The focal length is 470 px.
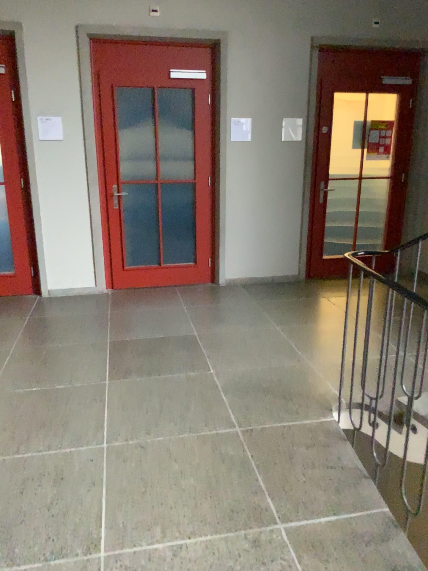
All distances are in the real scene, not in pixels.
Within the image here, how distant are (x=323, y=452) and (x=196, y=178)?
3206 millimetres

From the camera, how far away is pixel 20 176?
4.50 meters

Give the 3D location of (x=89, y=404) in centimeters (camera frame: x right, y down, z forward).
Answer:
(-72, 72, 272)

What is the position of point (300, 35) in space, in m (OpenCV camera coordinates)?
(0.87, -2.41, 4.64)

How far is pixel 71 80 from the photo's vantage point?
430cm

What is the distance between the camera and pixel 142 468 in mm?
2172

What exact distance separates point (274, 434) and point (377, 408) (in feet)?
1.84

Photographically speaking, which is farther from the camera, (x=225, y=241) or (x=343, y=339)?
(x=225, y=241)

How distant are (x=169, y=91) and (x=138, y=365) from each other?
2776 mm

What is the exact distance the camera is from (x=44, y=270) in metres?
4.66

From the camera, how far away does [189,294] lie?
15.5 feet

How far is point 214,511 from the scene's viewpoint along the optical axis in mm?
1934

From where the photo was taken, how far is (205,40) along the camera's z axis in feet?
14.6

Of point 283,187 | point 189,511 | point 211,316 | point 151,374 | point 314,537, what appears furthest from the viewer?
point 283,187

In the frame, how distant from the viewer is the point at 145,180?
471 centimetres

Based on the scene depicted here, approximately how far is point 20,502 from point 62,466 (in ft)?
0.83

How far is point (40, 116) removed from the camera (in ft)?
14.1

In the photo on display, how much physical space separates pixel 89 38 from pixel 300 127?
220 centimetres

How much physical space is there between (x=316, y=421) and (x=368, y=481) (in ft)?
1.62

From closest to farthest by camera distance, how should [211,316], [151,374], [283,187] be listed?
[151,374] → [211,316] → [283,187]

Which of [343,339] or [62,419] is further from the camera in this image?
[62,419]

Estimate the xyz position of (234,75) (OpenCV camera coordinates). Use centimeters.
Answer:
(21, -199, 459)
